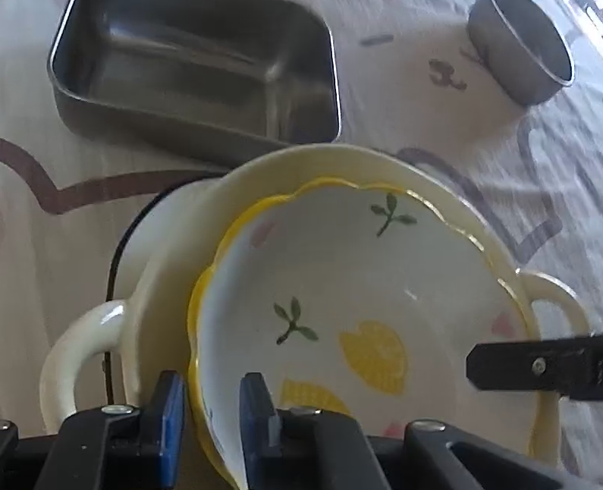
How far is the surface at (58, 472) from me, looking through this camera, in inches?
Around 2.8 in.
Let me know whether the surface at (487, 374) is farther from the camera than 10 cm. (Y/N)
Y
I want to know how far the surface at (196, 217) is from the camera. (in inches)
Approximately 7.3 in.
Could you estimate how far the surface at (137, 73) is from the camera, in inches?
The camera is 11.3 in from the surface at (137, 73).
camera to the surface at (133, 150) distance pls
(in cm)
It's 26.3 cm away.
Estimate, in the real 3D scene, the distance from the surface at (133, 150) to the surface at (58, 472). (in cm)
Roughly 21.2 cm.
